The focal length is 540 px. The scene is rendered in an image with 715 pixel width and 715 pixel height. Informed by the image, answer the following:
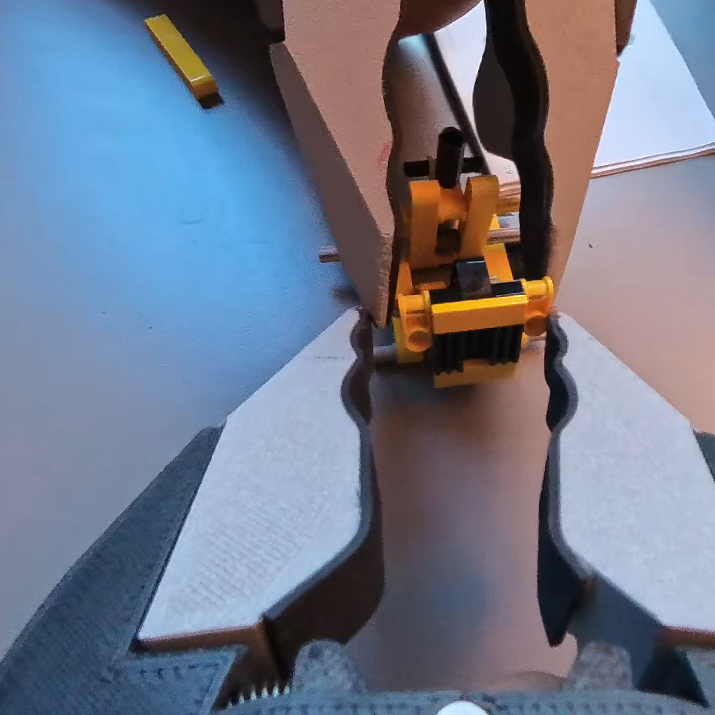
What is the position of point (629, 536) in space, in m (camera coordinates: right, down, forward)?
(0.038, 0.025, 0.068)

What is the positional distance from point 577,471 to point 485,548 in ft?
0.255

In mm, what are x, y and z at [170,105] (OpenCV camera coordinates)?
(-63, -90, 213)

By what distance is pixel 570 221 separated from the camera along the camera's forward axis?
130mm

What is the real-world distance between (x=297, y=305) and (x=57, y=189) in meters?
0.089

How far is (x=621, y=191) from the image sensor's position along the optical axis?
19.1cm

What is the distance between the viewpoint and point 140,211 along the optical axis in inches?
7.74

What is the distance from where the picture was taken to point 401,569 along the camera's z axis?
0.483 feet

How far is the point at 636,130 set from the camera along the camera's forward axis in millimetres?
200

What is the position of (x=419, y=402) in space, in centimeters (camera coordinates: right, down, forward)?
(2.2, 1.4, 16.5)

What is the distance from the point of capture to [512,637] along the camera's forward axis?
0.138 meters

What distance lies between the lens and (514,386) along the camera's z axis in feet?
0.541

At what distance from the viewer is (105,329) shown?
18.1 cm

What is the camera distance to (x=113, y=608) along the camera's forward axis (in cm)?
7.1
